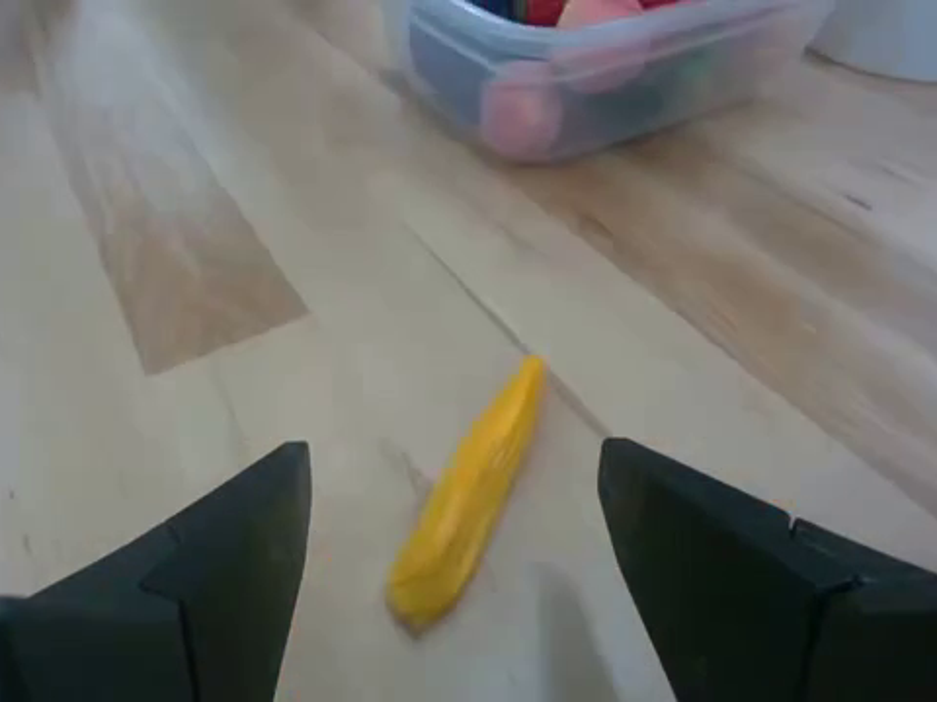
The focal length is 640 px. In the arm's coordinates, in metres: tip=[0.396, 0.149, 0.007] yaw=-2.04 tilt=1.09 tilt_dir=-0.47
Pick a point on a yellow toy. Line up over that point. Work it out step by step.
Yellow toy: at (440, 556)
Going straight down, the gripper lands at: (452, 513)
Offset right in the picture ~ -0.003 m
Offset up in the picture ~ -0.008 m
Picture right, in the arm's axes = (cos(yaw), sin(yaw)) = (cos(-2.04), sin(-2.04)) = (-0.452, -0.892)
Picture up, in the arm's axes = (-sin(yaw), cos(yaw)) = (0.892, -0.452)
Move = offset right * picture right + offset up * picture up = -0.003 * (-0.452, -0.892) + (-0.008) * (0.892, -0.452) = (-0.006, 0.006) m
New position = tip + move = (0.396, 0.149) + (-0.006, 0.006) = (0.390, 0.155) m
Distance to move = sqrt((-0.006)**2 + 0.006**2) = 0.008 m
Lined up already (within 0.02 m)? 0.008 < 0.02, so yes
